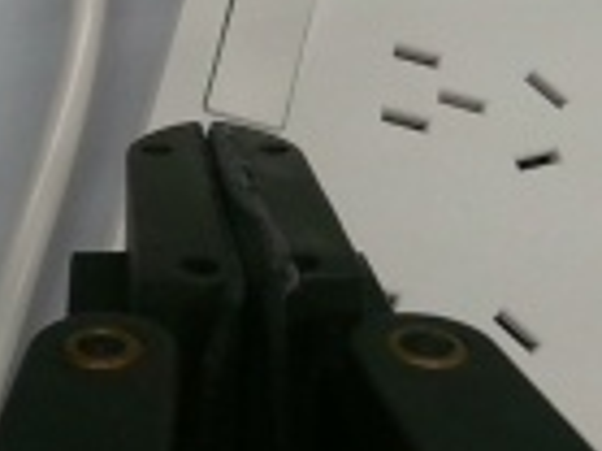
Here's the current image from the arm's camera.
Operator: In the actual world, the surface at (339,175) is how far from the surface at (474,10)? Roughly is fine.
Robot: 4 centimetres
Operator: In the actual world, the surface at (6,23) is how far from the surface at (97,88)? Roughly is fine.
Robot: 2 centimetres
Operator: In the actual world, the surface at (556,23) is how far from the surface at (6,249)? Roughly is fine.
Robot: 11 centimetres
Operator: What depth does the camera see the surface at (6,23) at? Roughly is fine.
Robot: 18 centimetres
Operator: How much greater is the camera distance to the surface at (339,175) than to the surface at (127,370)? Roughly is fine.
Robot: 9 centimetres
Operator: Along the viewing direction, how far away is the surface at (556,23)? Roughly is fine.
Robot: 18 centimetres
Operator: Report the depth value at the surface at (97,88). Roughly is fine.
Robot: 18 centimetres
